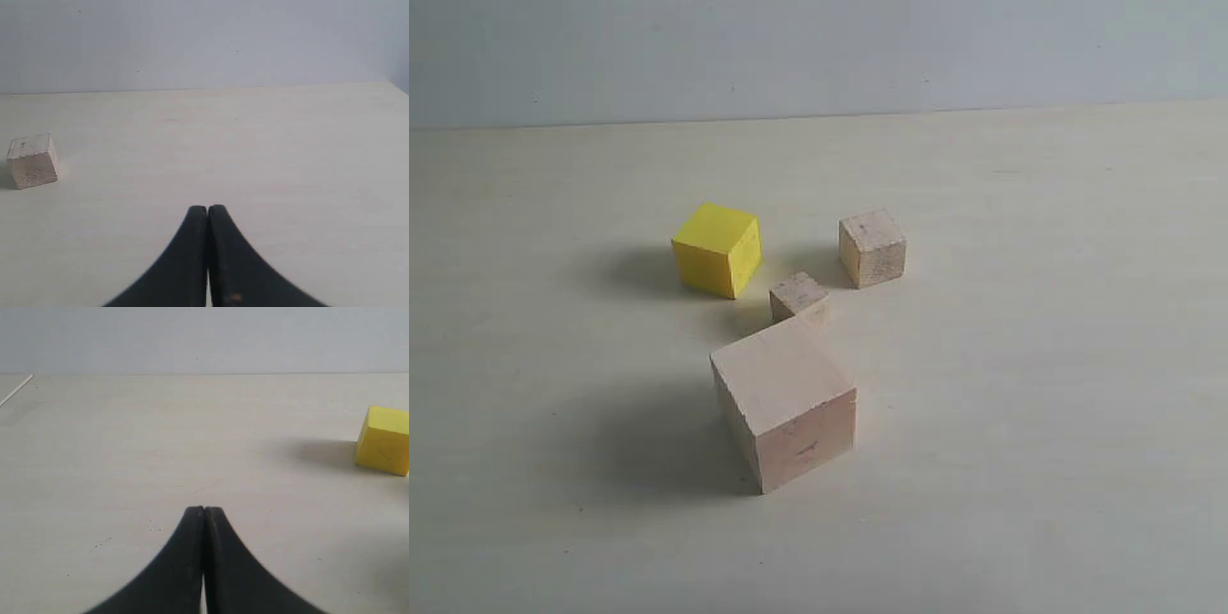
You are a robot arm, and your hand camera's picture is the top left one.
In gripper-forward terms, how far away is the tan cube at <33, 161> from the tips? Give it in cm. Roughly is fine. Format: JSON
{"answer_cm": 28}
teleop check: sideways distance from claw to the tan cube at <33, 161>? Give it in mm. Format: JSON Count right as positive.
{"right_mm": -219}
